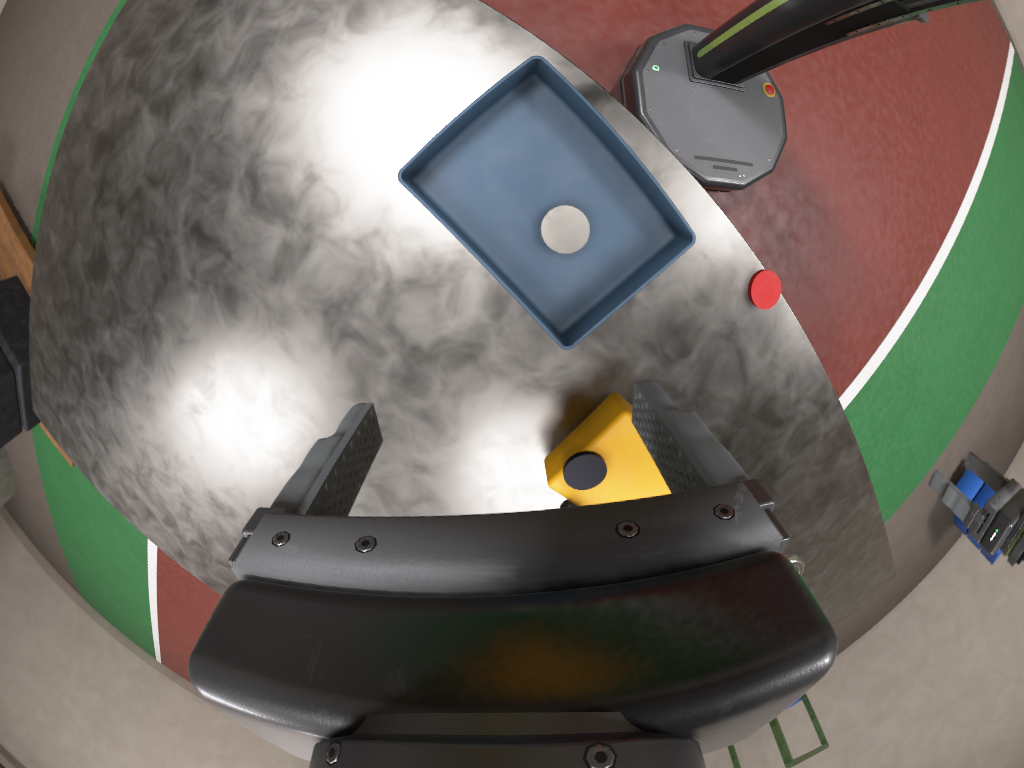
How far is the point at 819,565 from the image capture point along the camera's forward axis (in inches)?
26.01

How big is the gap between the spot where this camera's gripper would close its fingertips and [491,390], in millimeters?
290

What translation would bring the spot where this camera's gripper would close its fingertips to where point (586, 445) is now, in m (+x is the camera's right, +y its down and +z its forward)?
(0.086, 0.056, 0.261)

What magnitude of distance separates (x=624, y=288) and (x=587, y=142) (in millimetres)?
158

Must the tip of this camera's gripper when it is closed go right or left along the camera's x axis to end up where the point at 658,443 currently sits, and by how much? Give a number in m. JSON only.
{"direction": "right", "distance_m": 0.056}

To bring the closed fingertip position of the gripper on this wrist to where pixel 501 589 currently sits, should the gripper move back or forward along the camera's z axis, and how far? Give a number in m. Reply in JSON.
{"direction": "back", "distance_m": 0.105}

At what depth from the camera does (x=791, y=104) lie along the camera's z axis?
92.8 cm

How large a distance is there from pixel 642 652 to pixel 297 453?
550mm

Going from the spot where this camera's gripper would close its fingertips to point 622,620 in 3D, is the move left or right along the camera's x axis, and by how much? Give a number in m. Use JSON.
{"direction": "right", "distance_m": 0.020}

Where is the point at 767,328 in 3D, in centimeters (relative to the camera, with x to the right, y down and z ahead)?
(33.1, -7.2, 42.6)

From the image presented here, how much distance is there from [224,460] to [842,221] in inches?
82.28

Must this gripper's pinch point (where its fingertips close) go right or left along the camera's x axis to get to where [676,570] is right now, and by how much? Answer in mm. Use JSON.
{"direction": "right", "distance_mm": 32}

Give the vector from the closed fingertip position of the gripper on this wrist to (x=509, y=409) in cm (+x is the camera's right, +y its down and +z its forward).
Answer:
(0.0, 1.8, 30.0)

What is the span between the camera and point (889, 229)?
3.589 feet

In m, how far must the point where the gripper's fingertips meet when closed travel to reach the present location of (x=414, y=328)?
0.287

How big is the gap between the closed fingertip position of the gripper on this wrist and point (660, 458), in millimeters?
67

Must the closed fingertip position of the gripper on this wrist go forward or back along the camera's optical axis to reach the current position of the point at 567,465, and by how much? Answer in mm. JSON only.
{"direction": "forward", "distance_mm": 253}

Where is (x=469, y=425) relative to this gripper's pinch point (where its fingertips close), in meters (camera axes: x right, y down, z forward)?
(-0.048, 0.038, 0.307)

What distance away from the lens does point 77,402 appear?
0.445m

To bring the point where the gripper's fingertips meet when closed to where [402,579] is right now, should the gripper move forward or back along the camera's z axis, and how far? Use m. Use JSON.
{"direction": "back", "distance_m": 0.103}
